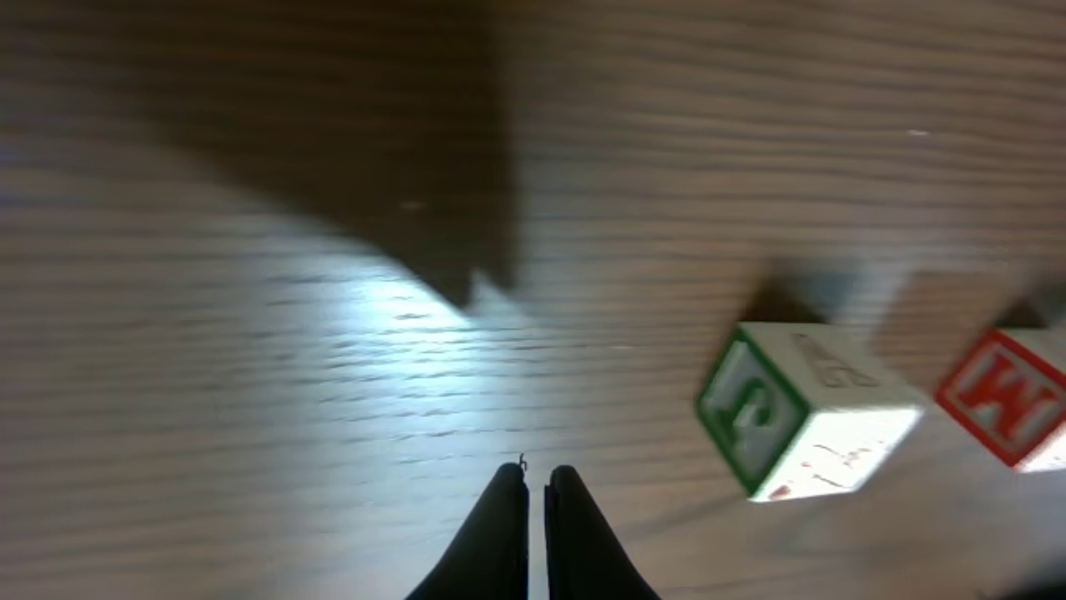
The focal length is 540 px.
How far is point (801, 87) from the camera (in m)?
0.10
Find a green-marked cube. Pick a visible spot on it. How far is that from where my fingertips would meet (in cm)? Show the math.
Where the fingertips would meet: pixel (531, 492), depth ≈ 9.5 cm
Green-marked cube: pixel (808, 410), depth ≈ 10.7 cm
Ahead = object depth − fingertip depth = 10.7 − 9.5 = 1.2 cm
Right of the fingertips ≈ 5.5 cm
Down from the fingertips ≈ -1.2 cm
Straight-line distance = √(ahead² + right² + down²) = √(1.2² + 5.5² + (-1.2)²) = 5.8 cm
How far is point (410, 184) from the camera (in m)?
0.09
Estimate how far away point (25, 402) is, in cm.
9.2
